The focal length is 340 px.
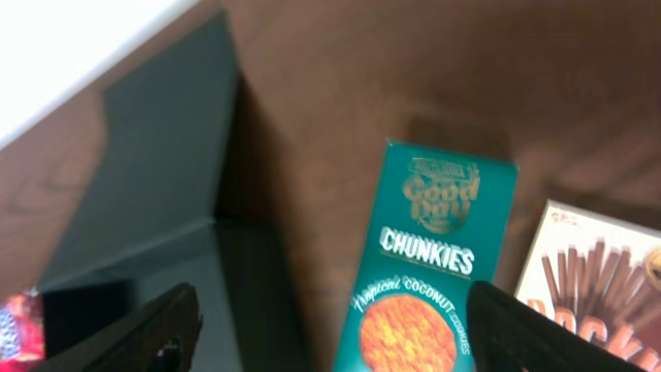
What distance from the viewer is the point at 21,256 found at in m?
0.439

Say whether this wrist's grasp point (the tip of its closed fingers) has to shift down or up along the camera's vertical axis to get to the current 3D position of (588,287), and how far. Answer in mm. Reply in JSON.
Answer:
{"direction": "down", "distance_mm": 22}

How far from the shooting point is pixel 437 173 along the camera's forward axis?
0.204 metres

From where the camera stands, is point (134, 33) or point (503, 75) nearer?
point (503, 75)

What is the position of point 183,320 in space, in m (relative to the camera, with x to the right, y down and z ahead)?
(-0.037, 0.035, 0.086)

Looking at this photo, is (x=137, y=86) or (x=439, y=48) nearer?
(x=439, y=48)

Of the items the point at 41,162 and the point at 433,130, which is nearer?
the point at 433,130

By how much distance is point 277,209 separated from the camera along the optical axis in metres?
0.294

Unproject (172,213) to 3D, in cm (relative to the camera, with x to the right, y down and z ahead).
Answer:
(-11.3, 2.1, 24.5)

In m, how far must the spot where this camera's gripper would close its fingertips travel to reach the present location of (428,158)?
0.138

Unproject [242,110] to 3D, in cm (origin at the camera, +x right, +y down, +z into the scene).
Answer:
(-8.2, -7.2, 32.5)

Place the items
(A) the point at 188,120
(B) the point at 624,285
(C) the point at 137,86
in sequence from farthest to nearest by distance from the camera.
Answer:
1. (C) the point at 137,86
2. (A) the point at 188,120
3. (B) the point at 624,285

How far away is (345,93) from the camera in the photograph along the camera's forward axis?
0.283 metres

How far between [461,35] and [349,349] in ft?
0.778

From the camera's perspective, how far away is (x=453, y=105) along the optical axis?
0.246 m

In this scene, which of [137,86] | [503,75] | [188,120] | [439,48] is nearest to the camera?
[503,75]

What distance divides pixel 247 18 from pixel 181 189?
0.635 ft

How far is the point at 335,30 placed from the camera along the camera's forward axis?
295 millimetres

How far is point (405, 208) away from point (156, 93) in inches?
12.32

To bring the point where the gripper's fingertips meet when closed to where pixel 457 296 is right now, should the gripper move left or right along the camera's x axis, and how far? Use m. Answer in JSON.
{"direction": "right", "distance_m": 0.075}

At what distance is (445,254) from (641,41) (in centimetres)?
18.0

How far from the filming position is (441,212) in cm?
20.1

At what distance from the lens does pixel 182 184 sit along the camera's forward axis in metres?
0.260

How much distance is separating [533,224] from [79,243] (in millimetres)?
361

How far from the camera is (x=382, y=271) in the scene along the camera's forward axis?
0.691ft

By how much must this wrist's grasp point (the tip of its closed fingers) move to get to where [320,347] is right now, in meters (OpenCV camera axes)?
(-0.005, 0.094, 0.168)
